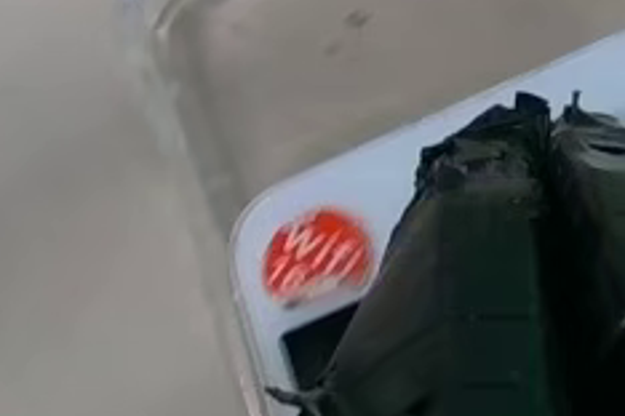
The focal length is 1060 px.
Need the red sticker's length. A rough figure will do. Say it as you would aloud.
Eleven millimetres.

